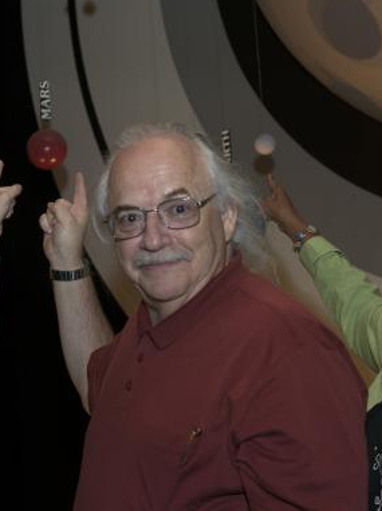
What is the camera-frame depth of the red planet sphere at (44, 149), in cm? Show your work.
Edges: (46, 127), (46, 171)
Physical span across the line of sight ≈ 12.0 cm
Span in pixels = 171 − 127 = 44 px
Focal length ≈ 870 px
Distance = focal length × physical span / span in pixels = 870 × 12.0 / 44 = 237.3 cm
